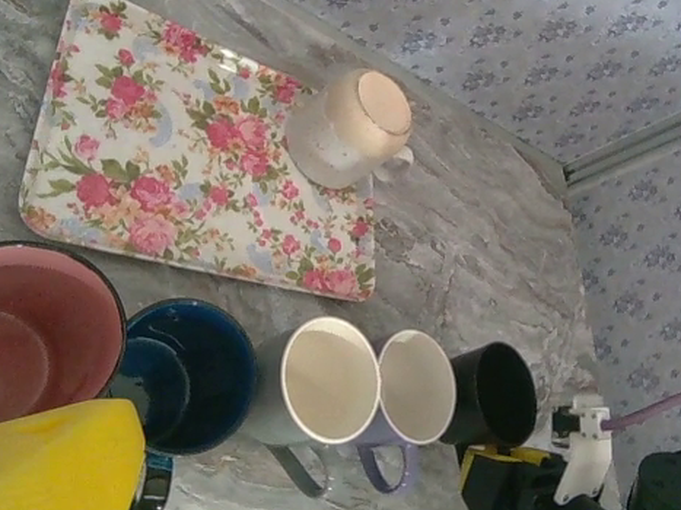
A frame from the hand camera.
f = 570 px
Q: In the direction the gripper is pointing, would moving 0.5 meters take the fingertips beyond the tray at pixel (159, 162)? Answer in JSON.
A: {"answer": true}
Q: In the image, does the gripper appear to the left of the cream mug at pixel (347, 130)? Answer in JSON.
A: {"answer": false}
Q: Looking at the picture, is the tray at pixel (159, 162) to the right or to the left of the fingertips? Answer in JSON.
A: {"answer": "left"}
Q: Would a 0.2 meters advance along the gripper axis leave the fingertips short of the level of the cream mug? Answer in JSON.
A: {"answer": true}
